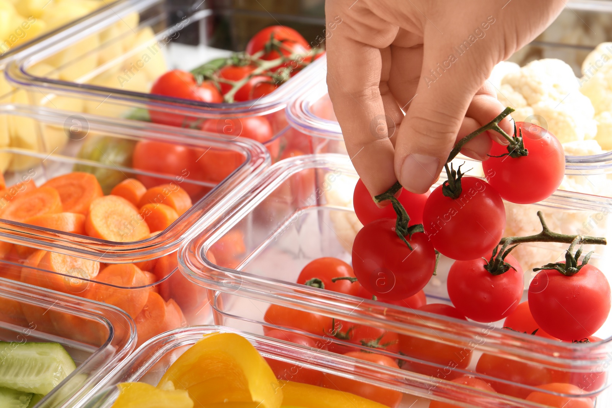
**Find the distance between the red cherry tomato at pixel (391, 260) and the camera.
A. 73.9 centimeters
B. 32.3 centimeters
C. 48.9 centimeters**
B.

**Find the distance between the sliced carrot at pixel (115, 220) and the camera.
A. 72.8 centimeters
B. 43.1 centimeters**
B.

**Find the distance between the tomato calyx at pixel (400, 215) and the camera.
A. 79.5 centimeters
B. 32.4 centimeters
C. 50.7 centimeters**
B.

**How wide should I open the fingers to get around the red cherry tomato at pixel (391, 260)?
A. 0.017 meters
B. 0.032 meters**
B.

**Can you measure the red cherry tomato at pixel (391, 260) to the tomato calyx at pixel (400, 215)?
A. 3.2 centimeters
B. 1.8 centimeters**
B.

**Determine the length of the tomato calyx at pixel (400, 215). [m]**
0.024 meters

